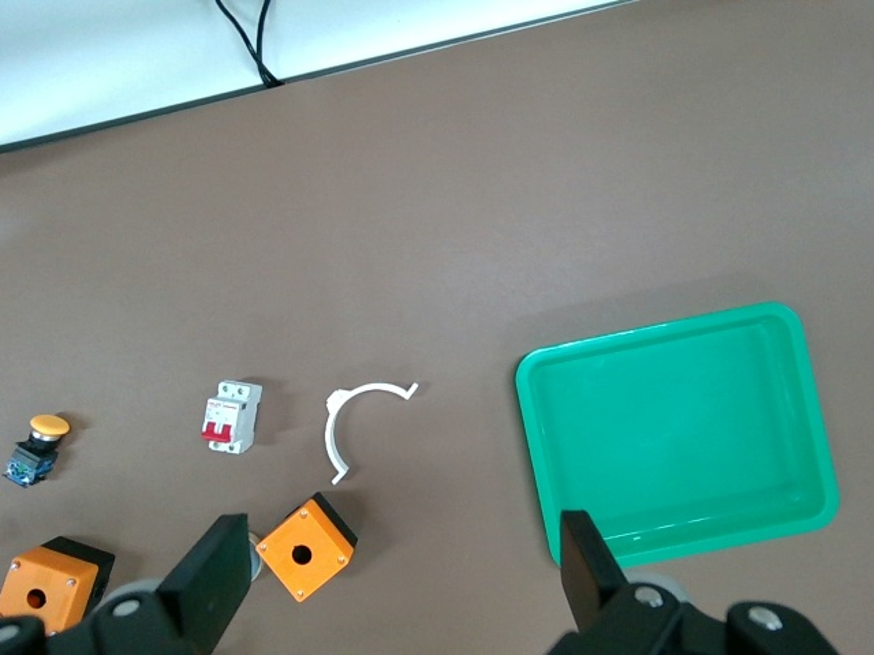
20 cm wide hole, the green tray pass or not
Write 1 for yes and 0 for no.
0
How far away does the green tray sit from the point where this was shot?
61.9 cm
